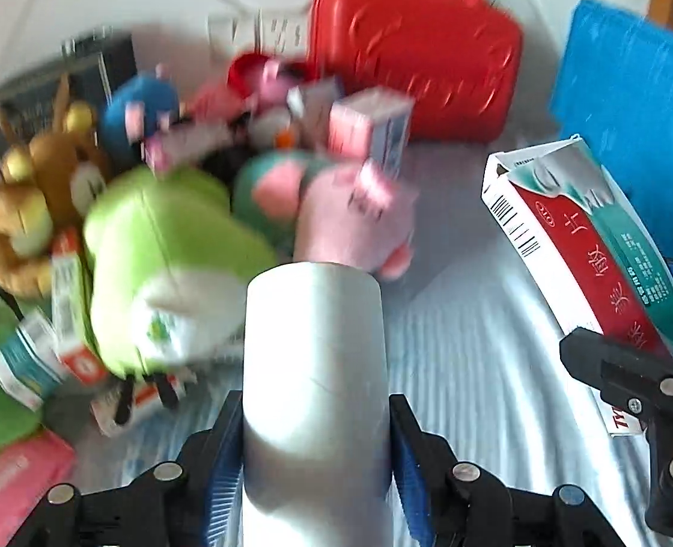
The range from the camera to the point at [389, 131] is 35.4 centimetres.
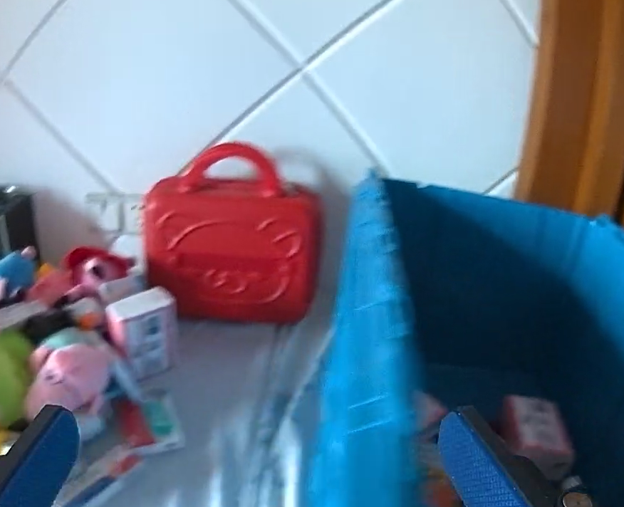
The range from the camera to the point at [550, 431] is 47.4 centimetres.
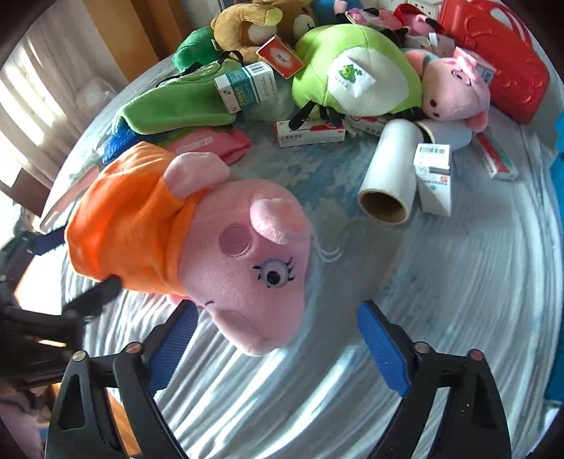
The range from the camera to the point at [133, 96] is 33.9 centimetres.
